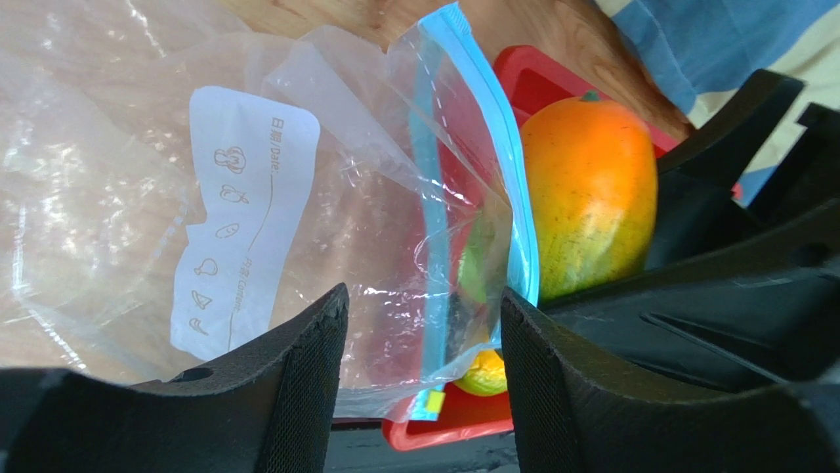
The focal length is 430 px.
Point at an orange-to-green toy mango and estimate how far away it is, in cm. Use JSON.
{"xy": [587, 145], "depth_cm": 13.9}
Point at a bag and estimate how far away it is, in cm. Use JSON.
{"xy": [205, 240], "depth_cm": 26.2}
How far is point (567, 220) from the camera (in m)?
0.140
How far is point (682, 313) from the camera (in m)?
0.134
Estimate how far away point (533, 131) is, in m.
0.152
